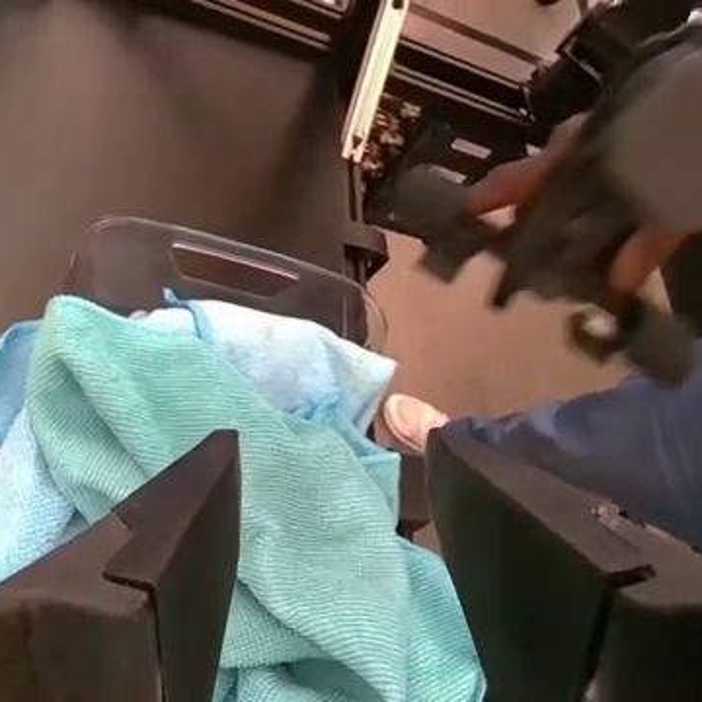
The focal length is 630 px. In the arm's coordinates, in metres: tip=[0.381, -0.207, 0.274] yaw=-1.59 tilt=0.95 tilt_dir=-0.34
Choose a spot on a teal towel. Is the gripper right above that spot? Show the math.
Teal towel: pixel (344, 632)
Where the gripper would land: (80, 639)
Error right in the picture: about 0.063 m
Error up in the picture: about -0.012 m
Picture right, in the arm's axes = (cos(yaw), sin(yaw)) = (cos(-1.59), sin(-1.59)) = (-0.019, -1.000)
Picture up, in the arm's axes = (-sin(yaw), cos(yaw)) = (1.000, -0.019)
Move = error right * picture right + error up * picture up = 0.063 * (-0.019, -1.000) + (-0.012) * (1.000, -0.019) = (-0.013, -0.063) m
New position = tip + move = (0.381, -0.207) + (-0.013, -0.063) = (0.368, -0.270) m
Length of the move = sqrt((-0.013)^2 + (-0.063)^2) = 0.064 m
Lined up (within 0.02 m)? 0.064 >= 0.02, so no
